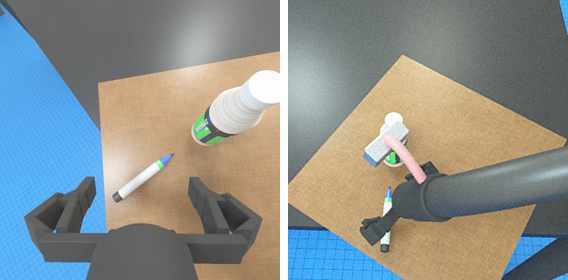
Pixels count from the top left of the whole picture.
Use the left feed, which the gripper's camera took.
Which is closer to the end-of-arm tool, the bottle or the marker?
marker
